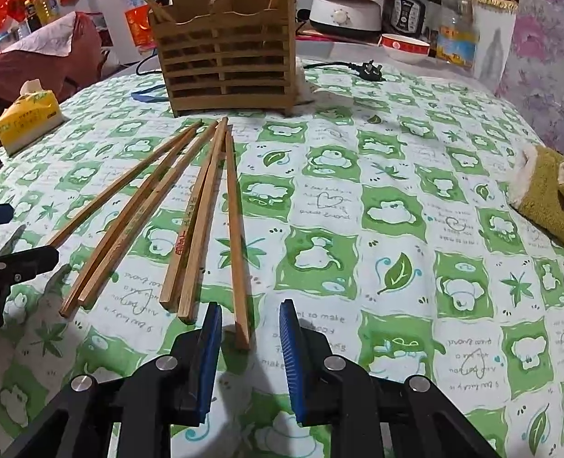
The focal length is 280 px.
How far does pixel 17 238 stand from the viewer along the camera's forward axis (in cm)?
16.5

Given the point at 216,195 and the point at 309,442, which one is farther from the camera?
the point at 216,195

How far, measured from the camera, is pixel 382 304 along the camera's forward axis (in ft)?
0.44

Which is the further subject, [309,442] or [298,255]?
[298,255]

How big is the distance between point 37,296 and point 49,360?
2.05 inches

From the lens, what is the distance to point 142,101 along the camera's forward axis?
1.119 ft

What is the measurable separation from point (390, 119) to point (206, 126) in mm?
198

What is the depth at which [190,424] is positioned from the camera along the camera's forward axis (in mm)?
57

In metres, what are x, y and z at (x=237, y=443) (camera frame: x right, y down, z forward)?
(-0.016, 0.087, 0.089)

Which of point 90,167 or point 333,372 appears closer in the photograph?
point 333,372

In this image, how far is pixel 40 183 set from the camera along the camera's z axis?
0.22m

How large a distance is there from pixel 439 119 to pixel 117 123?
0.40 m

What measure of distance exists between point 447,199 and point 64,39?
2.02m

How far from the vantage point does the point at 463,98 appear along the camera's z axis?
362 mm

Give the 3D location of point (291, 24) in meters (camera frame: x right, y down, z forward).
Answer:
(0.015, -0.198, 0.221)

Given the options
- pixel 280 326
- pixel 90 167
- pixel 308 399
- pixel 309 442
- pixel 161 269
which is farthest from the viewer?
pixel 90 167

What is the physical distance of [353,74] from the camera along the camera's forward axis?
0.40 metres

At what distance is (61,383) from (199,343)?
9.6 cm

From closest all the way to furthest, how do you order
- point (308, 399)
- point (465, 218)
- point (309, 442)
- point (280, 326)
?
point (308, 399)
point (309, 442)
point (280, 326)
point (465, 218)

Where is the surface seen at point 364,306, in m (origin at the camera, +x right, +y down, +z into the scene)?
(0.042, 0.038, 0.133)

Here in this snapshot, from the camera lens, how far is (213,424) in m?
0.09

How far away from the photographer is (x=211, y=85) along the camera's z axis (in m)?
0.27

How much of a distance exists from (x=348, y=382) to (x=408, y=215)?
0.14 m
